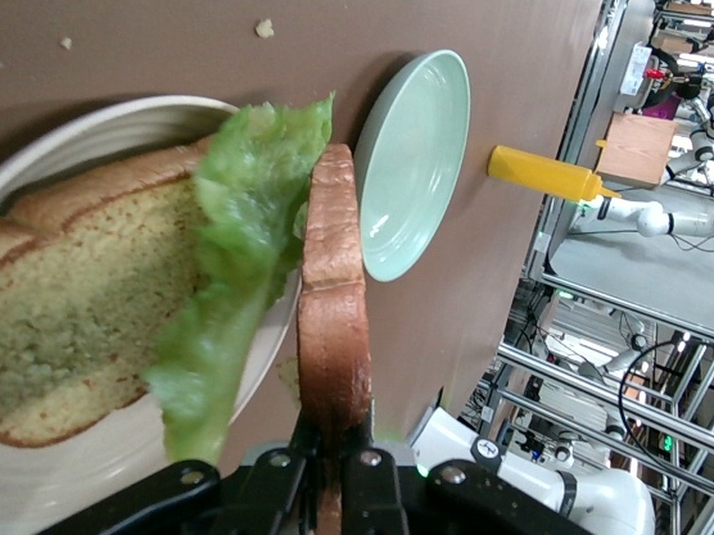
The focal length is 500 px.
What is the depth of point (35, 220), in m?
0.155
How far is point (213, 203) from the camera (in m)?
0.179
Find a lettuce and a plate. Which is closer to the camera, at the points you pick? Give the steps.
Lettuce: pixel (253, 172), depth ≈ 18.6 cm
Plate: pixel (410, 149), depth ≈ 44.2 cm
Depths: 18.6 < 44.2
Closer to the camera: lettuce
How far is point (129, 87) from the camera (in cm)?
19.6
